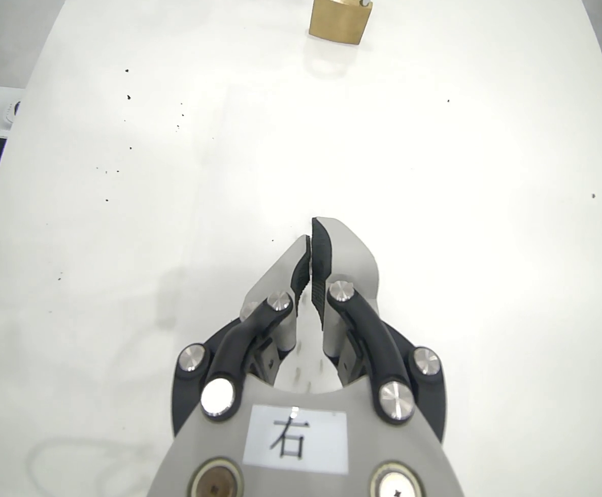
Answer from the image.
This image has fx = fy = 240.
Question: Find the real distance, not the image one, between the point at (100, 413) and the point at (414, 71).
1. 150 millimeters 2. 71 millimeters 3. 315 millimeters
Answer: 3

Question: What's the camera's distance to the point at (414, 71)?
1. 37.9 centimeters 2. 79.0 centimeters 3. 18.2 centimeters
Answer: 3

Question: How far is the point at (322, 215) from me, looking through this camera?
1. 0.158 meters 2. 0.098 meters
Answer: 1

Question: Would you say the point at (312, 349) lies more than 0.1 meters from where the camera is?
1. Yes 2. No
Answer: 1

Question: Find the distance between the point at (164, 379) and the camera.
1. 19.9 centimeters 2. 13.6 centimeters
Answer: 2

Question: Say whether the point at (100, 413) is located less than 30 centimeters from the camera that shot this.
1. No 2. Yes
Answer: 2

